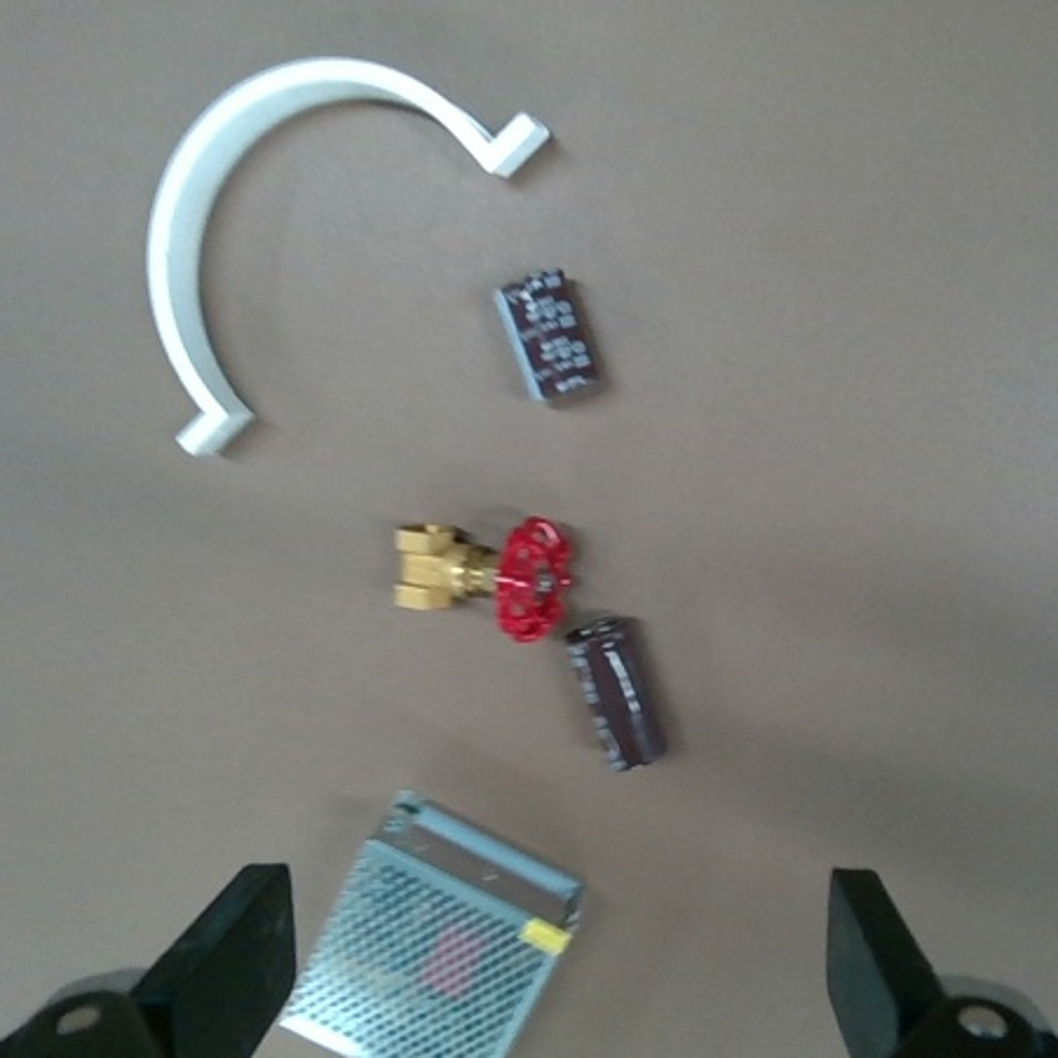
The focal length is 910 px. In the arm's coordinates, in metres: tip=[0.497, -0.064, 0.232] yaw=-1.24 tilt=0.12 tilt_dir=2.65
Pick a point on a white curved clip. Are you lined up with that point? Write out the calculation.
White curved clip: pixel (285, 92)
Going straight down, the gripper lands at: (641, 619)
Gap right in the picture ≈ -0.137 m
Gap up in the picture ≈ 0.219 m
Picture right, in the arm's axes = (cos(yaw), sin(yaw)) = (cos(-1.24), sin(-1.24)) = (0.325, -0.946)
Picture up, in the arm's axes = (-sin(yaw), cos(yaw)) = (0.946, 0.325)
Move = gap right × picture right + gap up × picture up = -0.137 × (0.325, -0.946) + 0.219 × (0.946, 0.325) = (0.163, 0.201) m
New position = tip + move = (0.497, -0.064) + (0.163, 0.201) = (0.660, 0.137) m
Length of the move = √(0.163² + 0.201²) = 0.259 m
Lined up (within 0.02 m)? 0.259 ≥ 0.02, so no
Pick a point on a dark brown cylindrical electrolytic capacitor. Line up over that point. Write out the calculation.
Dark brown cylindrical electrolytic capacitor: pixel (601, 646)
Going straight down, the gripper lands at: (641, 619)
Gap right in the picture ≈ -0.016 m
Gap up in the picture ≈ -0.006 m
Picture right, in the arm's axes = (cos(yaw), sin(yaw)) = (cos(-1.24), sin(-1.24)) = (0.325, -0.946)
Picture up, in the arm's axes = (-sin(yaw), cos(yaw)) = (0.946, 0.325)
Move = gap right × picture right + gap up × picture up = -0.016 × (0.325, -0.946) + (-0.006) × (0.946, 0.325) = (-0.011, 0.013) m
New position = tip + move = (0.497, -0.064) + (-0.011, 0.013) = (0.486, -0.051) m
Length of the move = √((-0.011)² + 0.013²) = 0.017 m
Lined up to begin with (within 0.02 m)? 0.017 < 0.02, so yes
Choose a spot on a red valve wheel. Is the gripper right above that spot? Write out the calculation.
Red valve wheel: pixel (533, 575)
Going straight down, the gripper lands at: (641, 619)
Gap right in the picture ≈ -0.040 m
Gap up in the picture ≈ 0.028 m
Picture right, in the arm's axes = (cos(yaw), sin(yaw)) = (cos(-1.24), sin(-1.24)) = (0.325, -0.946)
Picture up, in the arm's axes = (-sin(yaw), cos(yaw)) = (0.946, 0.325)
Move = gap right × picture right + gap up × picture up = -0.040 × (0.325, -0.946) + 0.028 × (0.946, 0.325) = (0.013, 0.047) m
New position = tip + move = (0.497, -0.064) + (0.013, 0.047) = (0.510, -0.017) m
Length of the move = √(0.013² + 0.047²) = 0.049 m
Lined up (within 0.02 m)? 0.049 ≥ 0.02, so no
